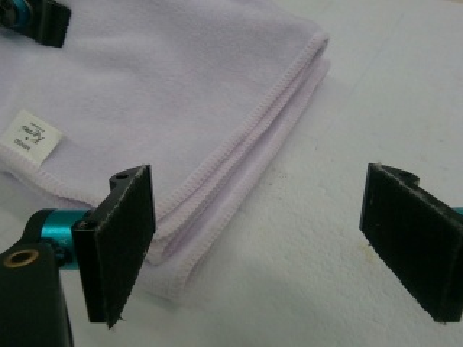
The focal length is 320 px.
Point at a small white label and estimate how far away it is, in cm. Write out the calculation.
Location: (29, 136)
Endpoints: (20, 152), (43, 122)
Size in pixels = √((43 - 20)² + (152 - 122)²) = 38 px
Physical size ≈ 2.1 cm
Distance = focal length × physical size / size in pixels = 320 × 2.1 / 38 = 17.7 cm
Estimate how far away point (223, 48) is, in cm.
20.1
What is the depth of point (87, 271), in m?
0.07
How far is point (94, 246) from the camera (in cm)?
6.7
